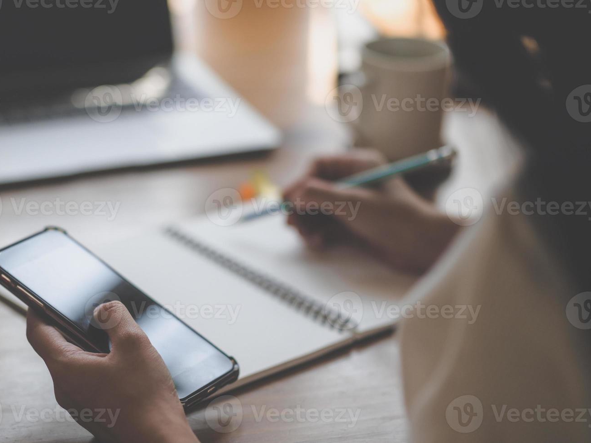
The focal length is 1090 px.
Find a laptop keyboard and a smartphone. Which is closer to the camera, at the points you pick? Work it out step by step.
Laptop keyboard: at (15, 113), depth ~ 88.4 cm
Smartphone: at (93, 286), depth ~ 60.5 cm
Compare the depths: 60.5 < 88.4
Closer to the camera: smartphone
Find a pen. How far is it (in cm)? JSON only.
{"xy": [382, 173], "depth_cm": 72.6}
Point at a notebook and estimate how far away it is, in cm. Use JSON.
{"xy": [259, 291], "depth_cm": 67.3}
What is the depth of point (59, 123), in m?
0.876
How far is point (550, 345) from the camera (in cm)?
50.3
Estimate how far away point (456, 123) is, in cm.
91.3
